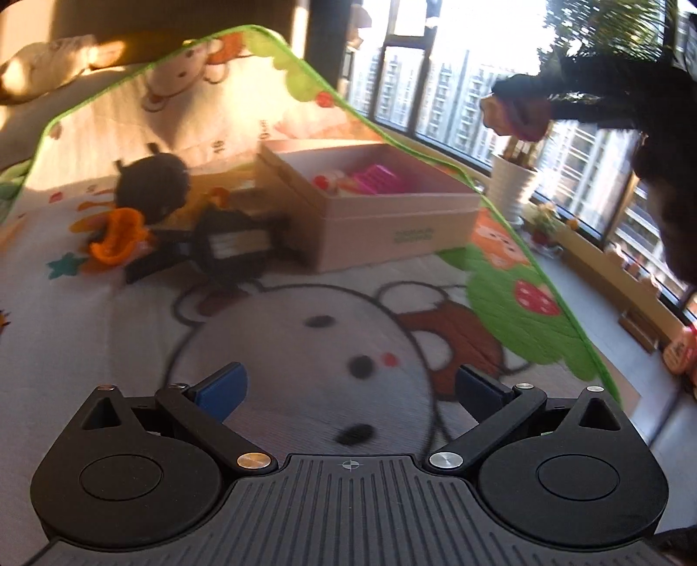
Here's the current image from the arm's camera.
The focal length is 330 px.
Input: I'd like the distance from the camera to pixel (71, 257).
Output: Pixel (71, 257) sits about 8.9 in away.
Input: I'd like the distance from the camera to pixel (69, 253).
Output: Pixel (69, 253) sits about 9.1 in away.
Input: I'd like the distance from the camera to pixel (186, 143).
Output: Pixel (186, 143) sits about 23.0 in away.
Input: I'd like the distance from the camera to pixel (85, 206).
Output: Pixel (85, 206) sits about 11.9 in away.
